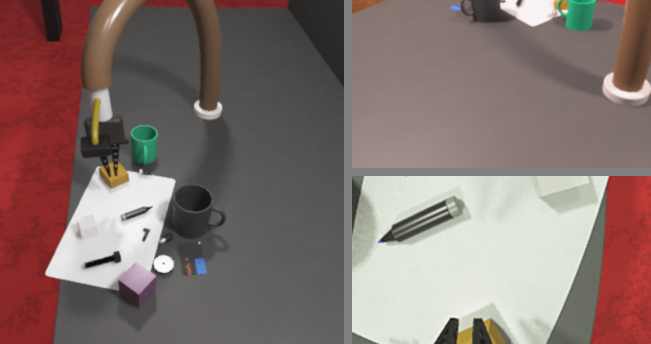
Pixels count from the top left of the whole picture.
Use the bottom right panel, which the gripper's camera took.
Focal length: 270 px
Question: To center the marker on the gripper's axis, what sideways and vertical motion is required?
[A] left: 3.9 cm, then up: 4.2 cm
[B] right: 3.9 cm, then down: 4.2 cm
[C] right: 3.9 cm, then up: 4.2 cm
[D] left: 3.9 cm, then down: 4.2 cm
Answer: [A] left: 3.9 cm, then up: 4.2 cm

